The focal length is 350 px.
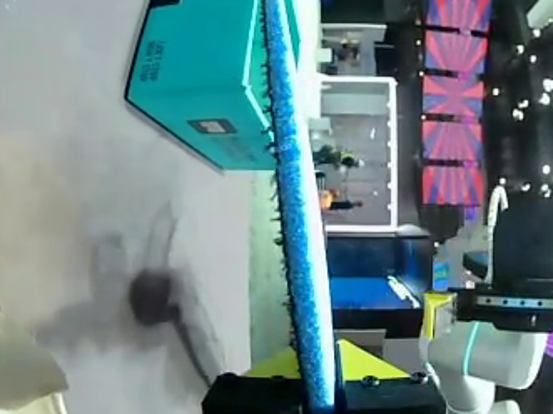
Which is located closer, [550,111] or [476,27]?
[550,111]

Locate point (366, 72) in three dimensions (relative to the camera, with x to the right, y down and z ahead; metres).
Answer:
(1.704, -2.683, 6.490)

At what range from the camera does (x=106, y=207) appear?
34.2cm

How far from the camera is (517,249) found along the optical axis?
23.7cm

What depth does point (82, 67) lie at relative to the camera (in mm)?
281

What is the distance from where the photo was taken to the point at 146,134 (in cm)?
41.5

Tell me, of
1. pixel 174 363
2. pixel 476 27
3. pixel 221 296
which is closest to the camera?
pixel 174 363

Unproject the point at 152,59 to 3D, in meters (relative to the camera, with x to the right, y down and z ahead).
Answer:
(-0.146, -0.164, 0.360)

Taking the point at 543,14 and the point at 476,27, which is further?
the point at 476,27

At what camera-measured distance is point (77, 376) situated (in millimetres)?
269

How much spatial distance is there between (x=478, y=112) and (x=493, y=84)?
0.72 meters

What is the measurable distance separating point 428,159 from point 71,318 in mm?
6715

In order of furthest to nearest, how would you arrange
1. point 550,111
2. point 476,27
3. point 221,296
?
point 476,27, point 550,111, point 221,296

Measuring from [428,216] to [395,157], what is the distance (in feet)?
4.26

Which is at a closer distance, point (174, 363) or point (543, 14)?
point (174, 363)

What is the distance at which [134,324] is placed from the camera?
0.38 meters

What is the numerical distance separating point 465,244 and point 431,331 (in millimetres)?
6682

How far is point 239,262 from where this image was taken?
822 millimetres

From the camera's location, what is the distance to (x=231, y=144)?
20.89 inches

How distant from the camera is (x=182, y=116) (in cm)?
41.5

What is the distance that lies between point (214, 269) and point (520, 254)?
54.1cm

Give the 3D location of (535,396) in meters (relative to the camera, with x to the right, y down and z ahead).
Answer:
(4.113, 3.198, 4.037)

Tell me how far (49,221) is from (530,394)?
6.66m
